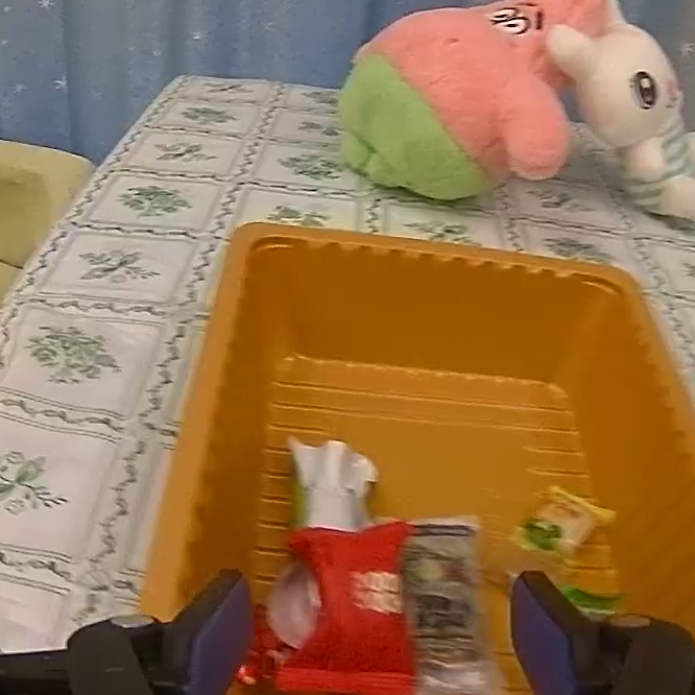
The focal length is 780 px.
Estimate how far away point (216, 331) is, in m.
0.321
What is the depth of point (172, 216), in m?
0.503
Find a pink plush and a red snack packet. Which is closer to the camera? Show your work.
Pink plush: at (478, 64), depth ≈ 50.3 cm
Red snack packet: at (356, 648), depth ≈ 24.9 cm
Comparison: 24.9 < 50.3
Closer to the camera: red snack packet
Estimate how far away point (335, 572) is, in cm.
25.8
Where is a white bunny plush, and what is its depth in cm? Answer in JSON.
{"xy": [623, 78], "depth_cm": 52.9}
